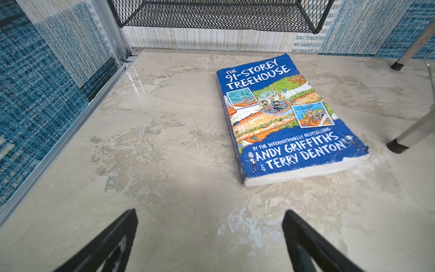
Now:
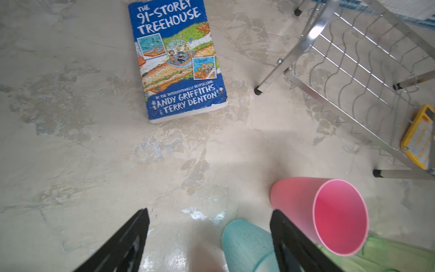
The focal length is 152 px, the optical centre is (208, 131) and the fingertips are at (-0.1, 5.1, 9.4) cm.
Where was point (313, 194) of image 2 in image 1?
out of view
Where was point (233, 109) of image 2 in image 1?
[366, 173]
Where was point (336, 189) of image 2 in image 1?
out of view
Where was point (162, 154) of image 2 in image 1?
[265, 242]
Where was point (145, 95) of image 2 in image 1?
[239, 145]
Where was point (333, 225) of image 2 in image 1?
out of view
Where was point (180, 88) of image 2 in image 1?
[284, 137]
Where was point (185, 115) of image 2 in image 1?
[295, 175]
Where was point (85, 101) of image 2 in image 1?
[165, 154]
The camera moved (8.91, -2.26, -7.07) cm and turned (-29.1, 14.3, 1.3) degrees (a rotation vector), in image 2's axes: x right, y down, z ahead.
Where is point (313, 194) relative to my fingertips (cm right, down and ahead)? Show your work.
Same point in image 1: out of view, so can't triangulate
Depth by eye ~ 18.4 cm
Right of the camera ~ 12.8 cm
Down from the camera ~ 7.1 cm
From the fingertips = (right, down, depth) - fingertips = (12.8, 7.1, 18.4) - (-0.1, 5.1, 9.4) = (12.9, 2.0, 9.0) cm
Between the fingers? no
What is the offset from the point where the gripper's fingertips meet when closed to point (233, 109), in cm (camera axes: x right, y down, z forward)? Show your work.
Same point in image 1: (366, 173)
Lens distortion: small
Without the rotation = (366, 173) rotated by (29.1, -14.3, -1.3) degrees = (302, 91)
Shift in x = 302 - 233 = 69 px
Pixels from centre = 302 - 208 = 94 px
Depth = (focal length * move right - pixels from centre * move ahead) / shift = (152 * 8.91 - 94 * (-7.07)) / 69 = (1354.32 - (-664.58)) / 69 = 2018.9 / 69 = 29.3 cm
Right of the camera ~ 4.7 cm
Down from the camera ~ -3.9 cm
From the fingertips = (right, down, depth) - fingertips = (4.7, -3.9, 29.3) - (-0.1, 5.1, 9.4) = (4.8, -9.0, 19.9) cm
Between the fingers? no
